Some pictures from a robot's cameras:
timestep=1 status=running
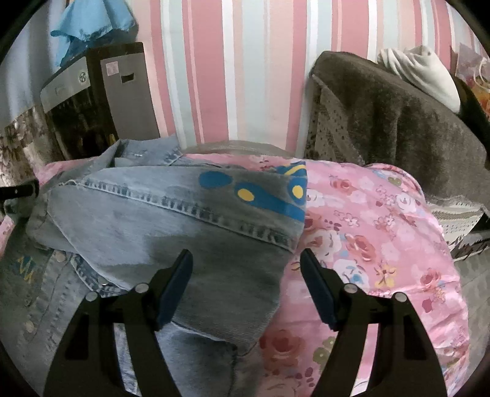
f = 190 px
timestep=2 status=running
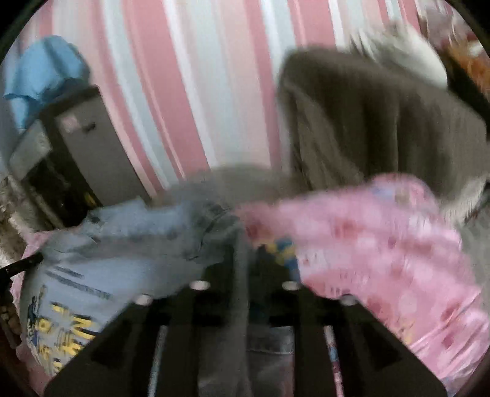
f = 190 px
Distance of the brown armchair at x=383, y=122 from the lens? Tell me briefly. Maybe 18.5 centimetres.
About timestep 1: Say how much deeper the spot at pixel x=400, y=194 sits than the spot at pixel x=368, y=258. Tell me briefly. It's 5.7 centimetres farther away.
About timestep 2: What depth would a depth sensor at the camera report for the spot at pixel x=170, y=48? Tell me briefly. 41.3 centimetres, roughly.
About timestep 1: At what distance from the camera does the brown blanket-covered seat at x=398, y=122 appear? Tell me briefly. Maybe 20.5 centimetres.
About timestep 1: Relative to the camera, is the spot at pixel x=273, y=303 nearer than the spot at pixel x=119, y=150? yes
